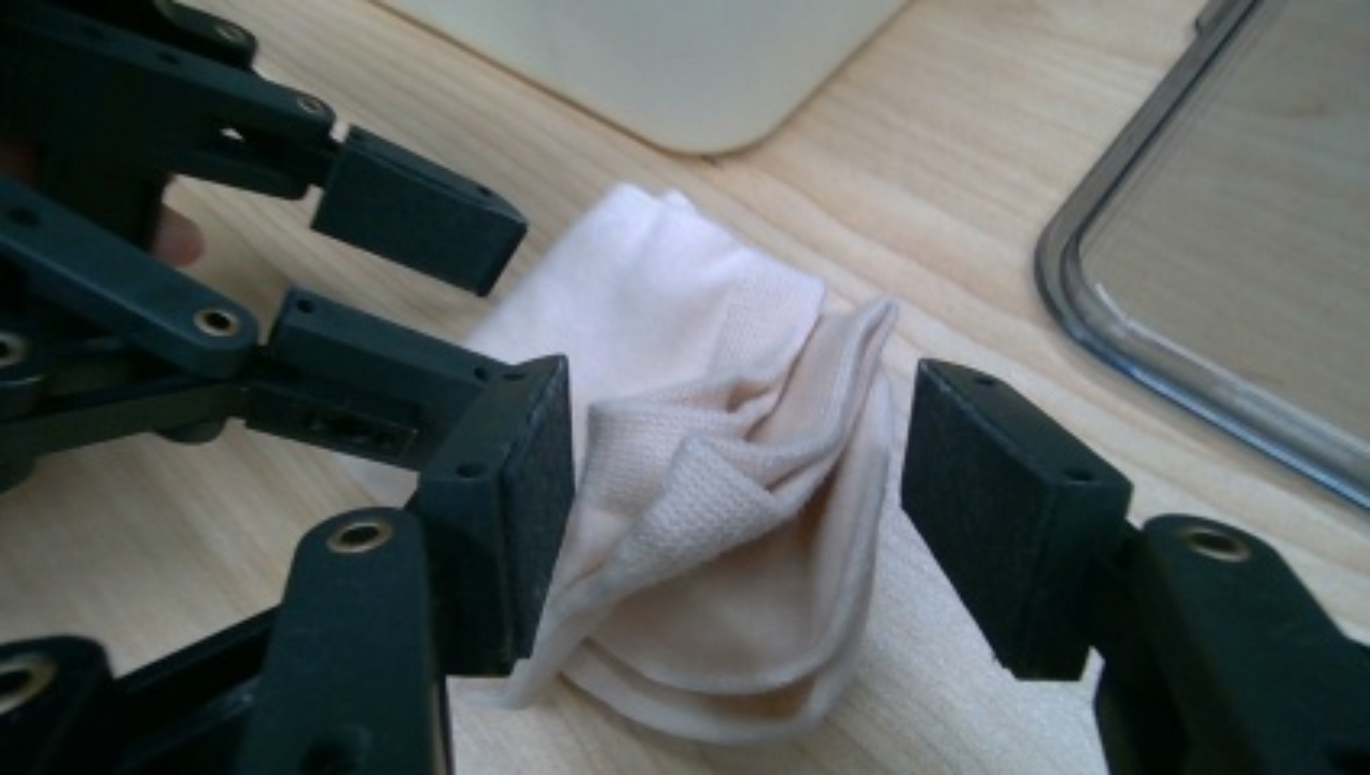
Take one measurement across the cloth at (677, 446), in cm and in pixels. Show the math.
Physical size ≈ 10.1 cm
Edges: (672, 730), (682, 198)
Size in the image = √((682 - 672)² + (730 - 198)²) = 532 px
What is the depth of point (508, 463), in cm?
7.3
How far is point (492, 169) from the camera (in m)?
0.192
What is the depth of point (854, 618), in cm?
11.6
